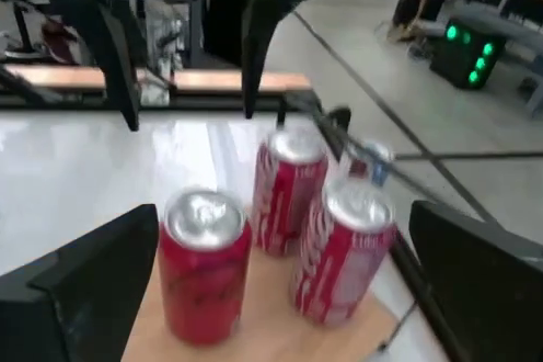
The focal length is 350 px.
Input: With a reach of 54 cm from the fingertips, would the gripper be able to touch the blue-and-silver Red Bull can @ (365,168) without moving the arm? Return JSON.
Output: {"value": true}
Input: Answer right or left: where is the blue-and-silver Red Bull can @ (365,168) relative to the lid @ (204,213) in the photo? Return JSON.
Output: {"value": "right"}
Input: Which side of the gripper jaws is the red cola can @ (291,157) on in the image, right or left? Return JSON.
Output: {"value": "right"}
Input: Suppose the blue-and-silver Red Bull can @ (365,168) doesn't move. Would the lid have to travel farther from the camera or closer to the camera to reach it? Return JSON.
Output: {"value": "farther"}
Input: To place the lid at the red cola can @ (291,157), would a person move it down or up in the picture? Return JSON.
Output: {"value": "up"}
